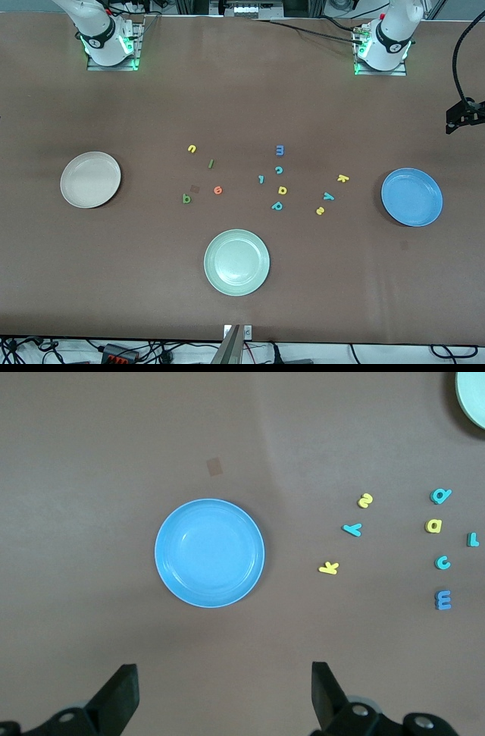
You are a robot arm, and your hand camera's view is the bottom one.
* **required lateral move for the blue plate at (210, 552):** left
* **the blue plate at (210, 552) up/down from approach axis (gripper frame) (mm; count up as positive):** 38
* **the blue plate at (210, 552) forward offset from fingertips along the approach axis (mm):** 389
